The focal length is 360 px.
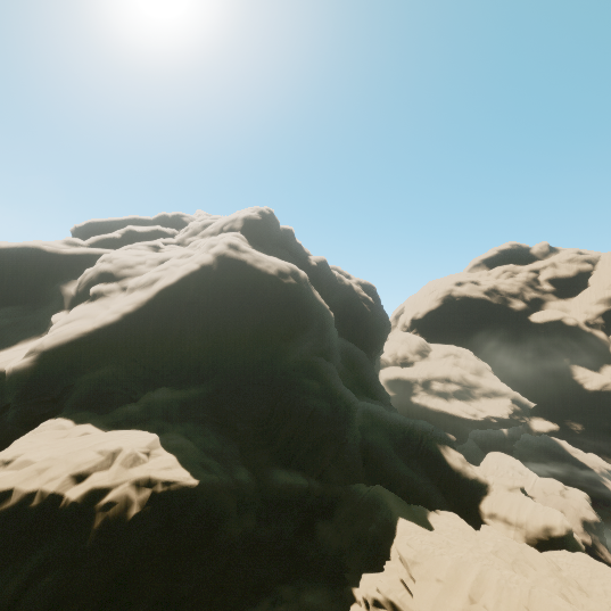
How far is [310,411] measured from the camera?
2720 cm

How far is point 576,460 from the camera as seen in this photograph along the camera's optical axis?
63804 millimetres

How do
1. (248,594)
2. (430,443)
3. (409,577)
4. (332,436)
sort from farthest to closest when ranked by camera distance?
(430,443), (332,436), (248,594), (409,577)

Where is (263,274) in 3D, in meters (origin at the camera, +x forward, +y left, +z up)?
(32.30, 3.62, 2.72)

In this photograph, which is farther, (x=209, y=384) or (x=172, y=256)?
(x=172, y=256)

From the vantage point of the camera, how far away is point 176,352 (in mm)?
27878

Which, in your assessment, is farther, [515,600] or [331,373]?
[331,373]

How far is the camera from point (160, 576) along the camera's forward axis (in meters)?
15.2

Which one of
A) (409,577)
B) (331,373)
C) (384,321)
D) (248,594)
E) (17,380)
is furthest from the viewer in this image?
(384,321)

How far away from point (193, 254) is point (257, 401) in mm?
15197

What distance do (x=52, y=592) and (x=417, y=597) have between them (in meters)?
12.1

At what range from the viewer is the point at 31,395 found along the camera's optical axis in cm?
2146

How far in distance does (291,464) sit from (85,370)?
14230 millimetres

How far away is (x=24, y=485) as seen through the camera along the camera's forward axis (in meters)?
15.0

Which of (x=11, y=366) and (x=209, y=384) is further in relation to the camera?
(x=209, y=384)

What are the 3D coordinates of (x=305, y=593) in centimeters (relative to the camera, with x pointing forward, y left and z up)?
(1722, -6, -1323)

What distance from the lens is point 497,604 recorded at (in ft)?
40.7

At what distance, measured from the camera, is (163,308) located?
2804cm

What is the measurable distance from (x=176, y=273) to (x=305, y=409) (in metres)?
14.6

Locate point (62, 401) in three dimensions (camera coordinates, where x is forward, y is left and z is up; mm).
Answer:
(21650, 13685, -5382)

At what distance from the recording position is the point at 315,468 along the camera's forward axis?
24.3 m

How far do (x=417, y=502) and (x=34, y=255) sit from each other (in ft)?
132

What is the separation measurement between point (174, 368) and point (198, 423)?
5.79 metres
